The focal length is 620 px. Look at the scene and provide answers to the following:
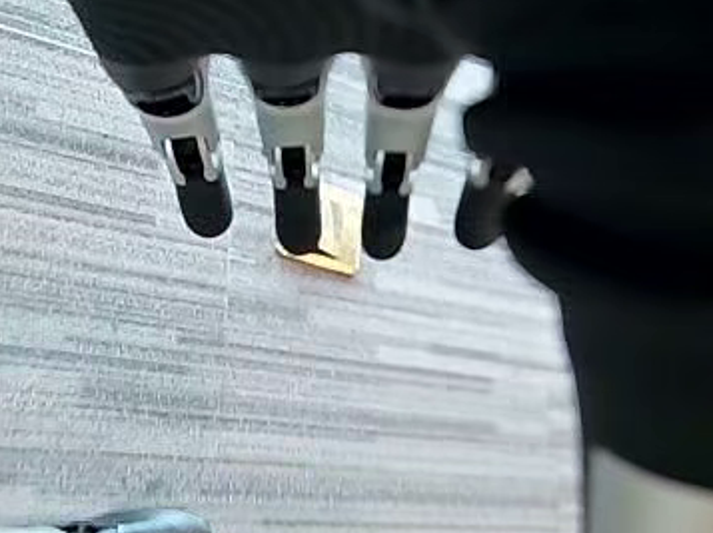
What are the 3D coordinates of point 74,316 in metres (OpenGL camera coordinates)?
(-0.262, -0.049, -0.601)

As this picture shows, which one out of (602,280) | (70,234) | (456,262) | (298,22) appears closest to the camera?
(602,280)

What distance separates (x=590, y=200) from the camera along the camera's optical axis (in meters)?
0.061

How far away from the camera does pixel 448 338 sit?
2.495 ft

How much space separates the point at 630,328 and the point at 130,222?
64.4 centimetres

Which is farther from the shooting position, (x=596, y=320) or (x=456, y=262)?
(x=456, y=262)

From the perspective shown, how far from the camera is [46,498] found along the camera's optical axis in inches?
21.29

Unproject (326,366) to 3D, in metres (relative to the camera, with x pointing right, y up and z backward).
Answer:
(-0.033, -0.111, -0.684)

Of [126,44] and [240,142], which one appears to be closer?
[126,44]

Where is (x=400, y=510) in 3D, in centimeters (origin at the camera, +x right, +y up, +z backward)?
(4.9, -27.1, -66.4)

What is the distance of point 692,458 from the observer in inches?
2.29

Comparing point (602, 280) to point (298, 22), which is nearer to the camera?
point (602, 280)

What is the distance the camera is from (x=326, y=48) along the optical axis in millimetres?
100

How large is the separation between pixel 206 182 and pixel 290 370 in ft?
1.649

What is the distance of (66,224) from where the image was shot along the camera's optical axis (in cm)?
62.6

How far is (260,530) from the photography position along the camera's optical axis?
1.973 feet

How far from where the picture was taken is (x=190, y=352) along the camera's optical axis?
0.632 m

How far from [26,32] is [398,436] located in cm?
56.0

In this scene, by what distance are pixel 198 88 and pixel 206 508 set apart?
537mm

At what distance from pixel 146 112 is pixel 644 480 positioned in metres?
0.128

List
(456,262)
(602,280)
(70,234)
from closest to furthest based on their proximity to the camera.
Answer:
1. (602,280)
2. (70,234)
3. (456,262)

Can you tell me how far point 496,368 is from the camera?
0.777 meters

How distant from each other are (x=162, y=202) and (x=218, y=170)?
20.40 inches
